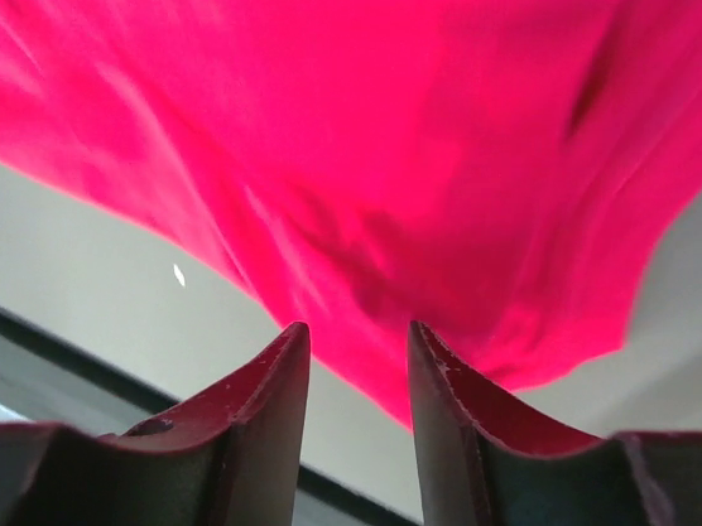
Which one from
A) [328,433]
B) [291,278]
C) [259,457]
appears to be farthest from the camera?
[328,433]

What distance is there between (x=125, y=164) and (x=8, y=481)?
0.17 m

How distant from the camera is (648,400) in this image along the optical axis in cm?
17.0

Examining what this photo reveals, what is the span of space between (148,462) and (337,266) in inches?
5.01

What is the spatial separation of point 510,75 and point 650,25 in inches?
1.17

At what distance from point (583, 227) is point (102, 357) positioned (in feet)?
0.94

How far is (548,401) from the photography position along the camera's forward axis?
0.619ft

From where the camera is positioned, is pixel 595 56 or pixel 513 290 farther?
pixel 513 290

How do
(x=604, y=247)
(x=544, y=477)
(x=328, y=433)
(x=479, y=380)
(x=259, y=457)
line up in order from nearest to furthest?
(x=544, y=477), (x=259, y=457), (x=479, y=380), (x=604, y=247), (x=328, y=433)

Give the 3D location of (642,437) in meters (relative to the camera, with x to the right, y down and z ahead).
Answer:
(0.020, 0.012, 0.033)

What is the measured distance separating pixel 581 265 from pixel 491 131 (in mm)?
48

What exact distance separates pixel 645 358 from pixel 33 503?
174mm

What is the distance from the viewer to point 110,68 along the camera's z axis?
6.10 inches

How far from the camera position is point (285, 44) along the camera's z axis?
13.0 centimetres

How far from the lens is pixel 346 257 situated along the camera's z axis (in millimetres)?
166

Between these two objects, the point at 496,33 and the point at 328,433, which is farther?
the point at 328,433

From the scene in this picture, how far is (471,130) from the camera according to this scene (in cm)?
12.8

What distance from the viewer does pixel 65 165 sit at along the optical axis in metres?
0.19

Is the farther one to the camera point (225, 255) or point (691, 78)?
point (225, 255)

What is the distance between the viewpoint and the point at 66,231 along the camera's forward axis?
0.23m

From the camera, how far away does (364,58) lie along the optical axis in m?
0.13

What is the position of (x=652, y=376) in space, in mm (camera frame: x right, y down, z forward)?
(102, 39, 162)

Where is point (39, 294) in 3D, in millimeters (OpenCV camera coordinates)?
(-174, 18, 280)
